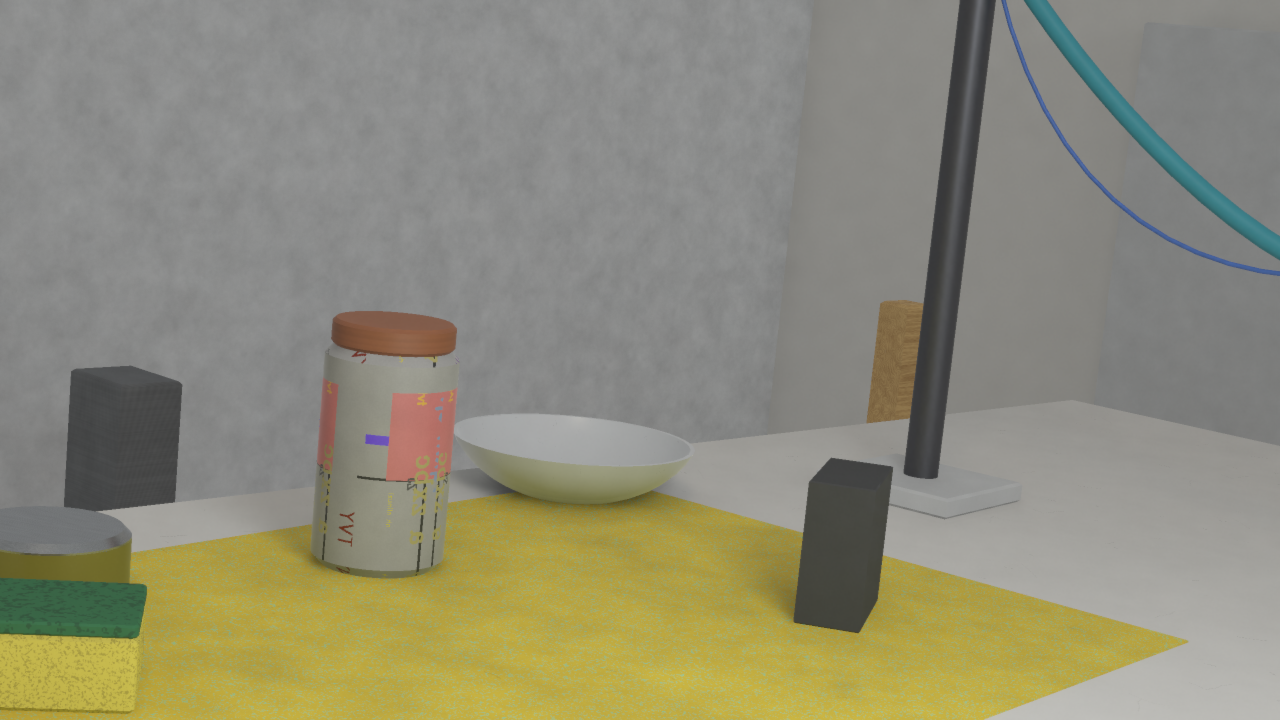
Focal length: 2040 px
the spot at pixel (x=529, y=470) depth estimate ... 4 feet
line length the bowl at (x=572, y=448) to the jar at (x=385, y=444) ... 1 foot
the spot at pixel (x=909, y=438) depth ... 5 feet
